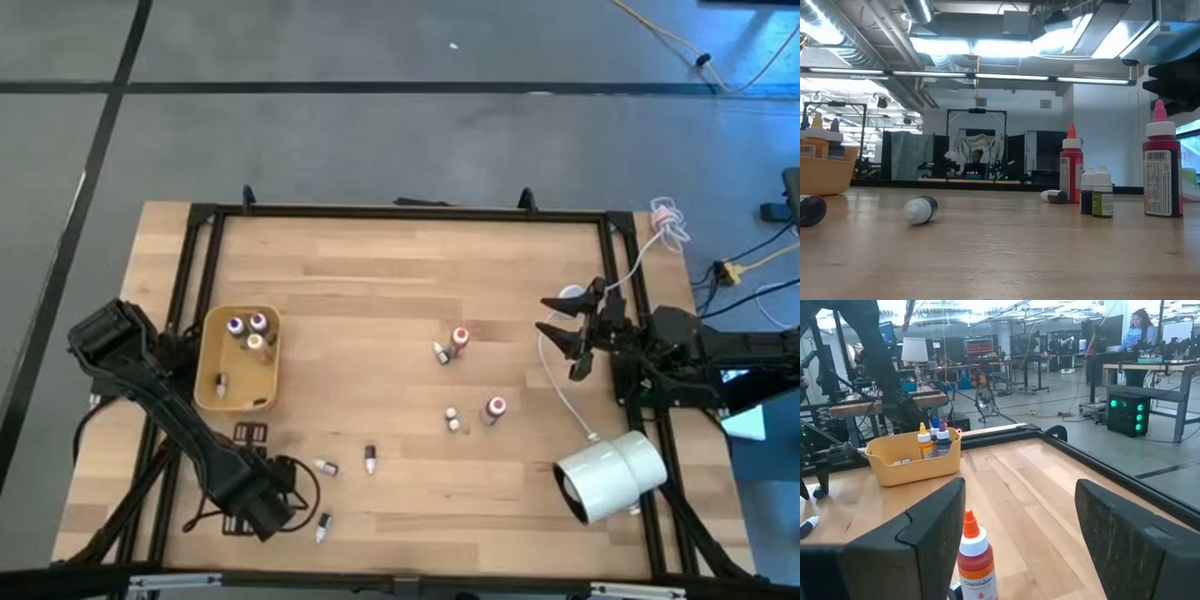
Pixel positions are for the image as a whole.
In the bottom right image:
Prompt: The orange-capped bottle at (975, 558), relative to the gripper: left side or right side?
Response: left

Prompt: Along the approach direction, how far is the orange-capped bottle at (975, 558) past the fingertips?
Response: ~94 mm

